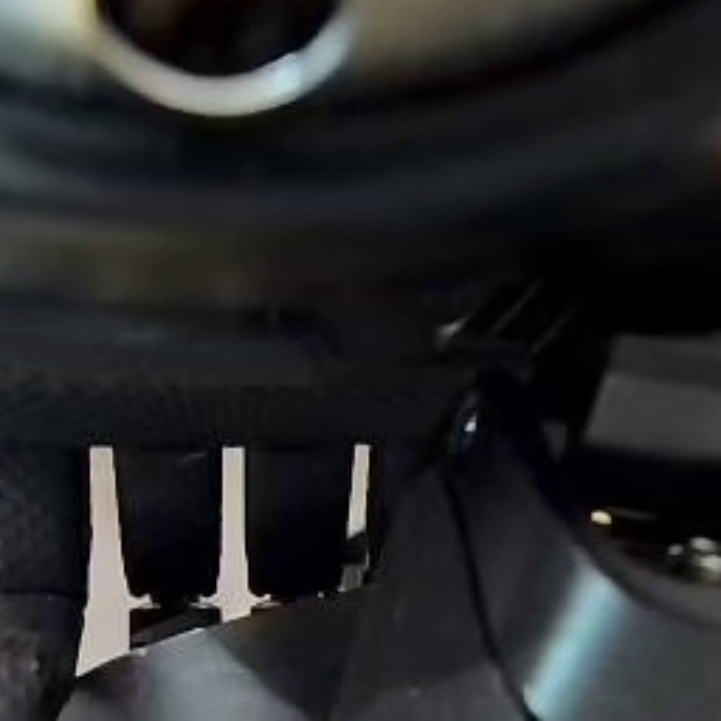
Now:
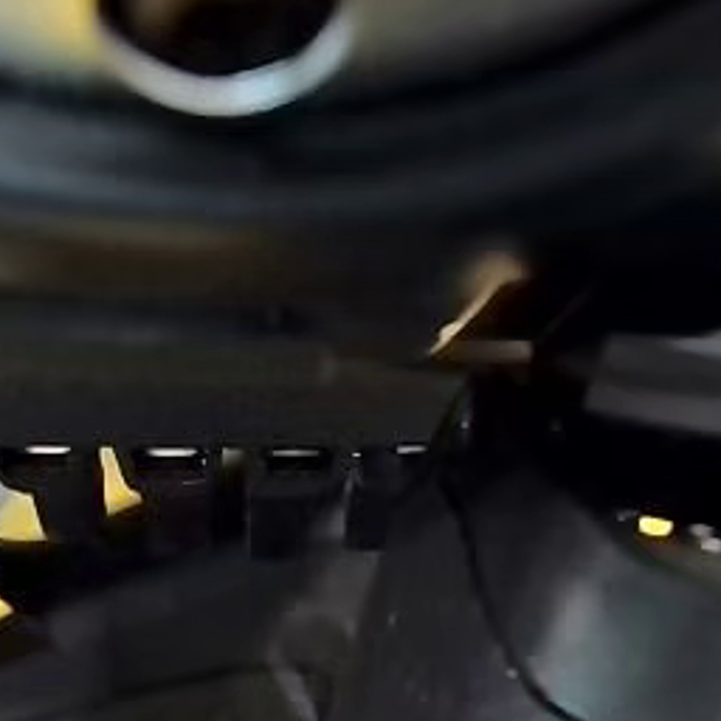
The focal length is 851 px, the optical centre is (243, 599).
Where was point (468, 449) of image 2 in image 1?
on the gripper
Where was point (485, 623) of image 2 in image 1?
on the gripper
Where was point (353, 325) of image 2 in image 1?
on the gripper
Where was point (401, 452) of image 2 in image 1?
on the gripper
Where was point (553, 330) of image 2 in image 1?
on the gripper
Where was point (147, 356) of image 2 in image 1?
on the gripper
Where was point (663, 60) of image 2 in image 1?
on the gripper
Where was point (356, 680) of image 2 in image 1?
on the gripper
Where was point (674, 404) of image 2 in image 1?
on the gripper
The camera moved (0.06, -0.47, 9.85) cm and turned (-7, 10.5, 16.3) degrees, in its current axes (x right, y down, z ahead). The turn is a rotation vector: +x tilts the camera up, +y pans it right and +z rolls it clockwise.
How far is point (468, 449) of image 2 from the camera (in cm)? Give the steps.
In image 1: it moves with the camera, so can't triangulate
Depth ~ 6.8 cm
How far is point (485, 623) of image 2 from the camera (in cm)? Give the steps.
In image 1: it moves with the camera, so can't triangulate
Depth ~ 6.5 cm
